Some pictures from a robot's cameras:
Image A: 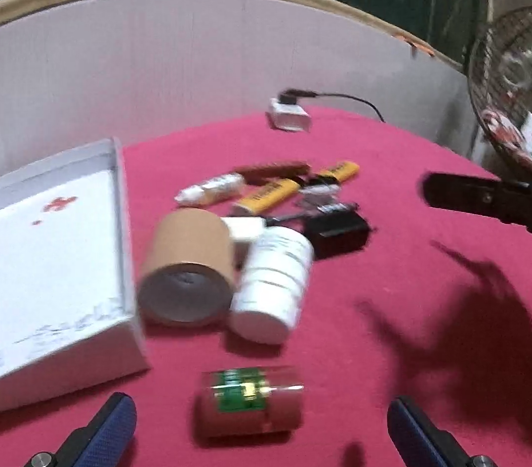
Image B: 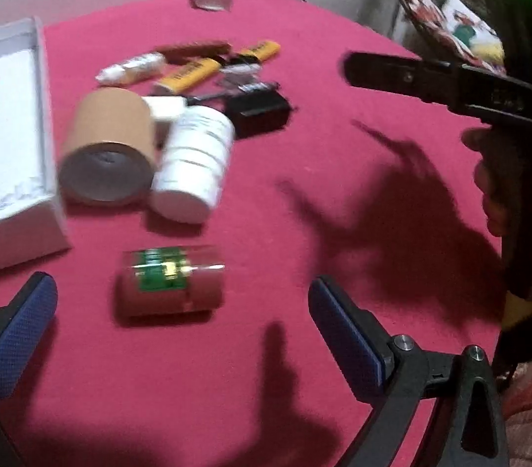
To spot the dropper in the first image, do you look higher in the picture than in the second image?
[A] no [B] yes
[A] no
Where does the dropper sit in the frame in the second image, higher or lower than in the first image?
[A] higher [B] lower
[A] higher
